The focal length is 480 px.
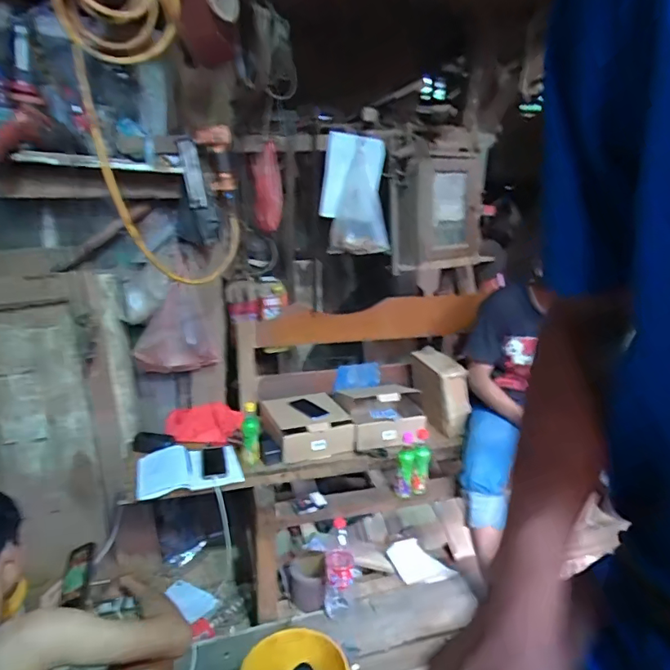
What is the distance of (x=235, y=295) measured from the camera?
181.8 cm

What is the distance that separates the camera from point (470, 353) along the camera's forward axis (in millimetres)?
1663

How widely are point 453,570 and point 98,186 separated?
1693 millimetres

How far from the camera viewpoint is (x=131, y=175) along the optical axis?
4.747 ft

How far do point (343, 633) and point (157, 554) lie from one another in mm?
734

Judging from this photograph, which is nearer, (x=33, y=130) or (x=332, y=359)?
(x=33, y=130)

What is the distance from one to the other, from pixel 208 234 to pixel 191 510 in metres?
1.036

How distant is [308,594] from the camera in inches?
58.09

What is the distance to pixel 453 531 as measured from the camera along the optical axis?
1832 millimetres

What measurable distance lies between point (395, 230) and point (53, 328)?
3.959 feet

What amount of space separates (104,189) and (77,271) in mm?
273

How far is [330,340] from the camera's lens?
1880 mm

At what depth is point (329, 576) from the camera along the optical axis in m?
1.375

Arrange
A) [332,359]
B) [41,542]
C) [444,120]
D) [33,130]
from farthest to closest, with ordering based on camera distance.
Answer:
[332,359], [444,120], [41,542], [33,130]

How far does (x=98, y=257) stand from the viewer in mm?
1554

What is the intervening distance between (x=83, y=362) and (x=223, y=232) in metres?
0.603

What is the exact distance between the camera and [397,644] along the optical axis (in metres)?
1.422

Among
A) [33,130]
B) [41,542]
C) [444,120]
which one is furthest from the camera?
[444,120]

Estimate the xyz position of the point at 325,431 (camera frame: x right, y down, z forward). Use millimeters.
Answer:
(-30, 311, 1569)

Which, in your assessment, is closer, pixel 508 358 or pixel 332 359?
pixel 508 358

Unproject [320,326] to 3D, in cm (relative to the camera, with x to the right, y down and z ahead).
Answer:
(-5.5, -3.3, 185.8)

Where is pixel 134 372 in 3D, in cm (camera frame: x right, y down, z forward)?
(-70.4, 13.0, 169.7)

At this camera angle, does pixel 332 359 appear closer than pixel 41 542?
No
